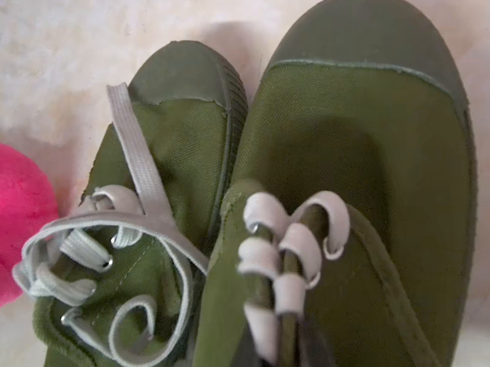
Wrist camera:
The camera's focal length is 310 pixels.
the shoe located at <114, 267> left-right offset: 2.9 inches left
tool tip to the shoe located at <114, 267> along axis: 1.7 inches
